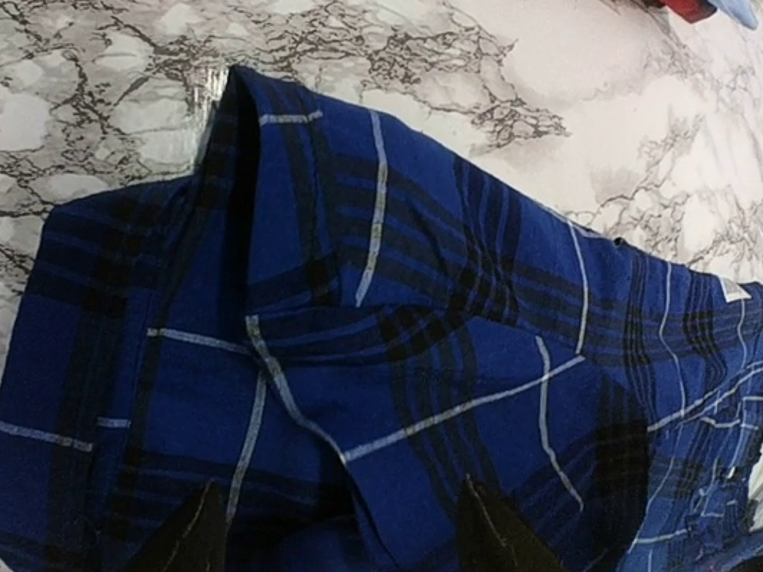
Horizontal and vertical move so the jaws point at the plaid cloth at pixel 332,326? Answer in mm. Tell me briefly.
Adjust 2 millimetres left and 7 millimetres up.

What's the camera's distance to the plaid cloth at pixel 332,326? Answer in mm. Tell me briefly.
I'd say 147 millimetres.

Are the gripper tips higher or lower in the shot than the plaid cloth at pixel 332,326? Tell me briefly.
The gripper tips are lower in the shot.

